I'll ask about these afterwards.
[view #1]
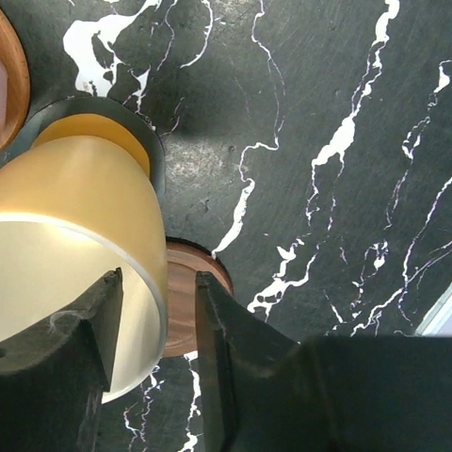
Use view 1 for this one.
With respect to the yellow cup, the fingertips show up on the right side of the frame.
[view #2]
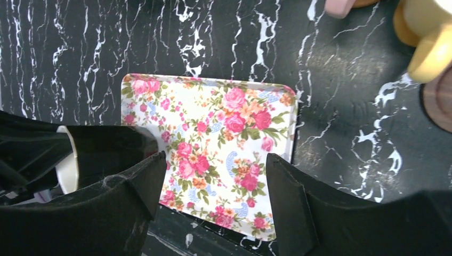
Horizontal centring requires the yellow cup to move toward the left.
